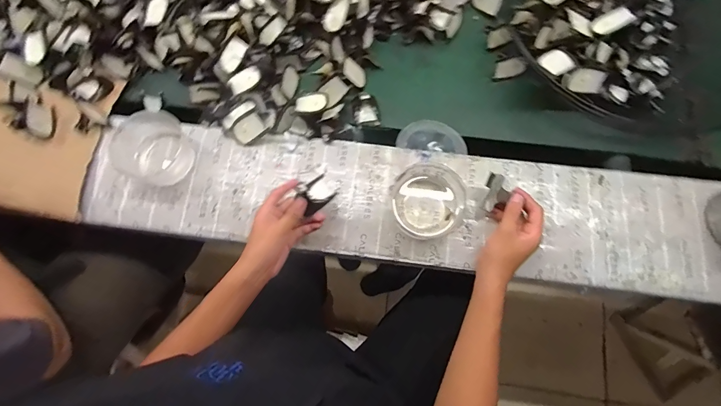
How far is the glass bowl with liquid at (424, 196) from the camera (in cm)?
57.8
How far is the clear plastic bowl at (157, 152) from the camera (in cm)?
61.2
